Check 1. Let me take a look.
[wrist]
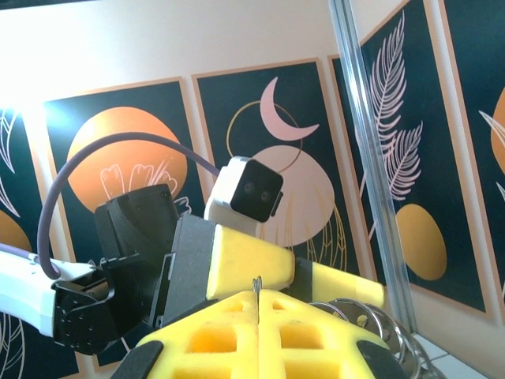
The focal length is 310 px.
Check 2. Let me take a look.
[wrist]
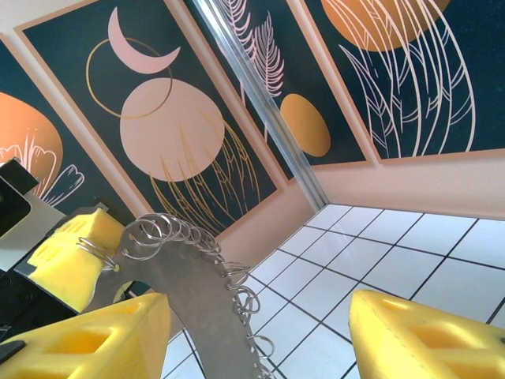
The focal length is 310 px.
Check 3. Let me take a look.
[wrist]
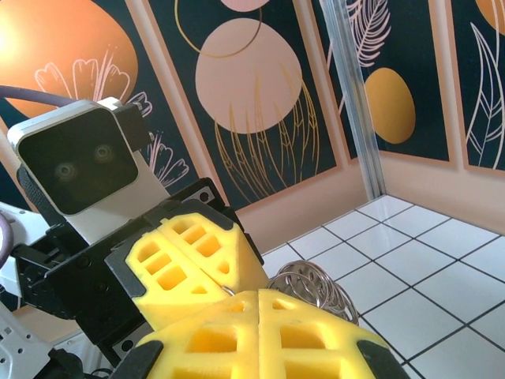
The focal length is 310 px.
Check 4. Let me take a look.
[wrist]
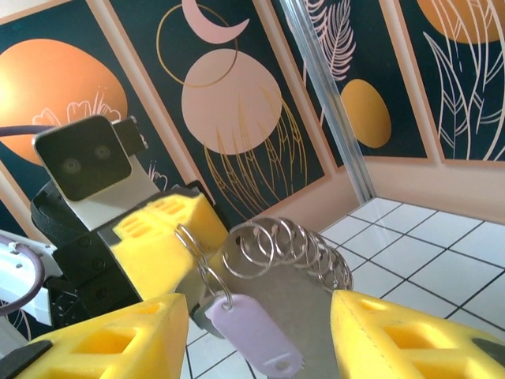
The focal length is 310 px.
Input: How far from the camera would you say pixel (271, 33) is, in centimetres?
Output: 77.5 centimetres.
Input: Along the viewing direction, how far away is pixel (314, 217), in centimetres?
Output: 88.0 centimetres.
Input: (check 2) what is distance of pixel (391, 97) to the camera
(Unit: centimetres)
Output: 54.4 centimetres.
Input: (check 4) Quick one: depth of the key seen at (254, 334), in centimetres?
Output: 13.1 centimetres.
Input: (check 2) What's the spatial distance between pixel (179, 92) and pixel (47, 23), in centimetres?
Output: 29.8 centimetres.
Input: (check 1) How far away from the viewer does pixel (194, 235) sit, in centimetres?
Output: 15.8 centimetres.
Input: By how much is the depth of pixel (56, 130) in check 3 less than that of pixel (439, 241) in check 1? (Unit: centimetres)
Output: 52.6 centimetres.
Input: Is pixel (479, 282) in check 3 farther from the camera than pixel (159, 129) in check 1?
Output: No.
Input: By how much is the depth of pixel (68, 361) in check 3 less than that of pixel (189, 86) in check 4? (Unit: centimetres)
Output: 30.4 centimetres.
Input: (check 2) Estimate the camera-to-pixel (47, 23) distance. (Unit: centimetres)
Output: 65.0 centimetres.
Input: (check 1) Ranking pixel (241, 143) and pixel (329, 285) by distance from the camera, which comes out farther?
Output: Pixel (241, 143).
